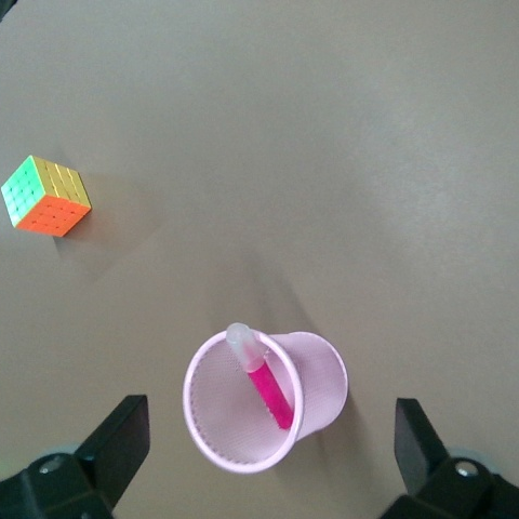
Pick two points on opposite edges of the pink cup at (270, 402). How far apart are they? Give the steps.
Actual size ≈ 12.2 cm
Edge pixels: (183, 402), (344, 402)
Size in the image = 344 − 183 = 161 px
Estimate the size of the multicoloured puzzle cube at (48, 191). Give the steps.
Actual size ≈ 7.9 cm
Edge pixels: (35, 230), (57, 165)
Size in the image = √((57 − 35)² + (230 − 165)²) = 69 px
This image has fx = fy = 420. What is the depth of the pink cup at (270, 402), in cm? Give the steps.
Distance = focal length × actual size ÷ size in the image = 420 × 12.2 ÷ 161 = 31.8 cm
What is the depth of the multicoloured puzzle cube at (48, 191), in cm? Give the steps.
Distance = focal length × actual size ÷ size in the image = 420 × 7.9 ÷ 69 = 48.1 cm
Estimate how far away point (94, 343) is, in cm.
46.1
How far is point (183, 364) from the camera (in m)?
0.41
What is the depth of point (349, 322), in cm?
34.1
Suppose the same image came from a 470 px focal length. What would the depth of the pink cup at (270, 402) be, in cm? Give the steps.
Distance = focal length × actual size ÷ size in the image = 470 × 12.2 ÷ 161 = 35.6 cm
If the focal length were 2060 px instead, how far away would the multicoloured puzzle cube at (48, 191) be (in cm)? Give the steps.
Distance = focal length × actual size ÷ size in the image = 2060 × 7.9 ÷ 69 = 235.9 cm
